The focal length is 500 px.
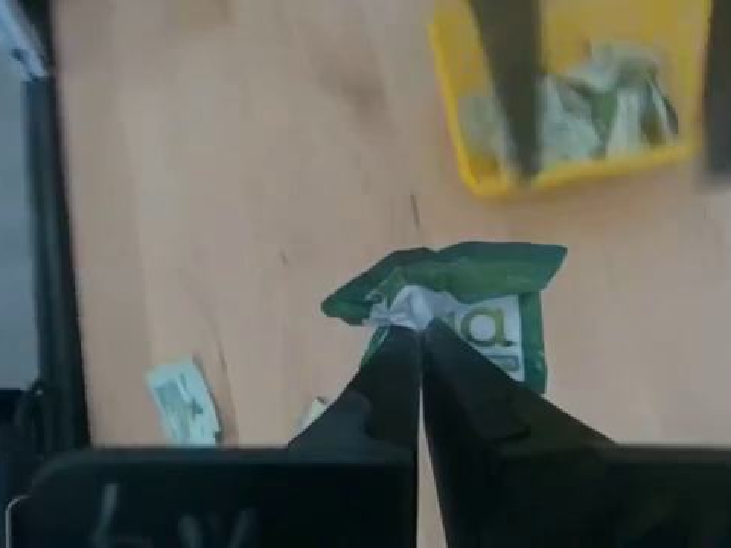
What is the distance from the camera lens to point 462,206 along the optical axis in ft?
1.025

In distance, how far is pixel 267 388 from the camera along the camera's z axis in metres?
0.299

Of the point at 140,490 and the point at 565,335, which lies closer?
the point at 140,490

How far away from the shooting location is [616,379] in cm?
27.9

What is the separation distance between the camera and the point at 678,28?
0.286 meters

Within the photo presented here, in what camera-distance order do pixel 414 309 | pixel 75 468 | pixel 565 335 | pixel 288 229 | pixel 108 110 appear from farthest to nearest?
pixel 108 110 > pixel 288 229 > pixel 565 335 > pixel 414 309 > pixel 75 468

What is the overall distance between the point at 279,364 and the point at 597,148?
0.231 m

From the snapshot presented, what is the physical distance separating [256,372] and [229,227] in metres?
0.098

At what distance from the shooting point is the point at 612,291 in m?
0.291

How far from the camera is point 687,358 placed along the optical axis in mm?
278

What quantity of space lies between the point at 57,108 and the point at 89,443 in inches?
9.72

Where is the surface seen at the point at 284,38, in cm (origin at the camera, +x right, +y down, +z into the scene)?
(-6.0, -17.2, 35.6)

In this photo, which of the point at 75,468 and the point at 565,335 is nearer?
the point at 75,468

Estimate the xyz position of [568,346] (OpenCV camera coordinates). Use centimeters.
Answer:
(11.8, 4.2, 28.6)

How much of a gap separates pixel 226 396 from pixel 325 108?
202 millimetres

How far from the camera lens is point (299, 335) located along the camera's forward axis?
0.304 meters

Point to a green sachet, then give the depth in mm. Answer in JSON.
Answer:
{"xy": [460, 305], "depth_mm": 103}

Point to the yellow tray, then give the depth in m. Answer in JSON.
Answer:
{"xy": [567, 172], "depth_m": 0.254}

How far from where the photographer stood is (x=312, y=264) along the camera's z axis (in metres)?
0.314
